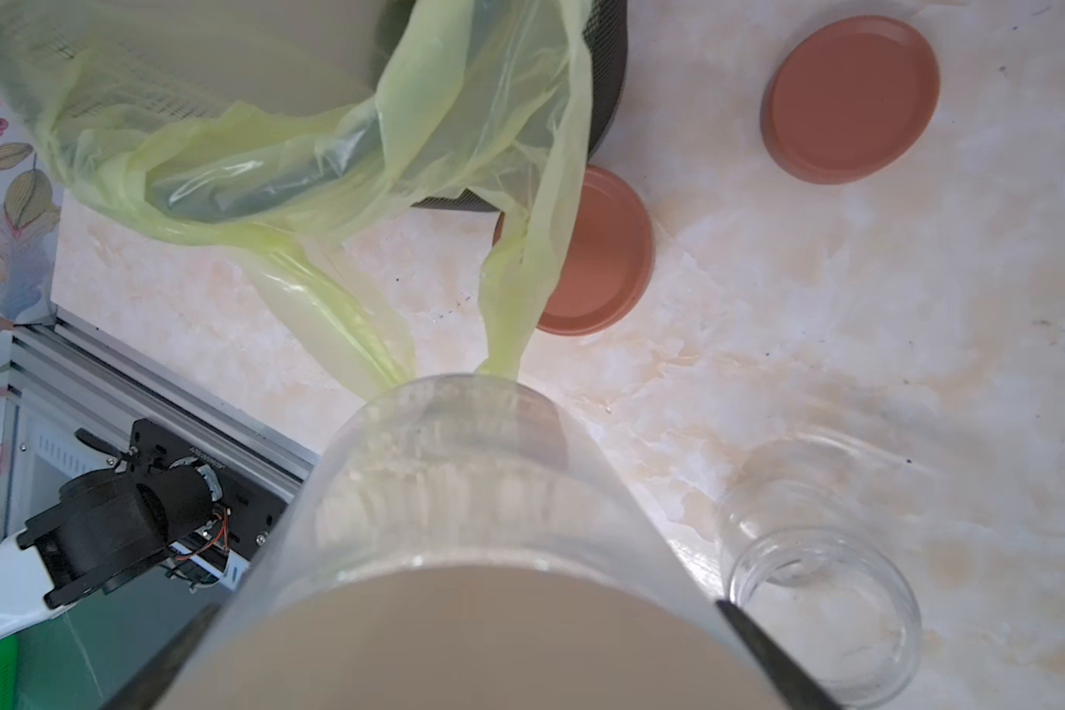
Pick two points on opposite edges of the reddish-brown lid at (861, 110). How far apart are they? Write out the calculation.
Physical size ≈ 8.1 cm
Edges: (797, 46), (902, 152)
Apparent size = √((902 - 797)² + (152 - 46)²) = 149 px
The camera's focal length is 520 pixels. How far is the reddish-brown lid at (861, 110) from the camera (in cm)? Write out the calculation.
Depth = focal length · physical size / apparent size = 520 · 8.1 / 149 = 28.3 cm
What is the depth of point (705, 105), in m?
0.335
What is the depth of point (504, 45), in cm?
11.7
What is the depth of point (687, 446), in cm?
36.4
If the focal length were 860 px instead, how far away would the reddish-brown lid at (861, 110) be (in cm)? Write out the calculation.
Depth = focal length · physical size / apparent size = 860 · 8.1 / 149 = 46.8 cm
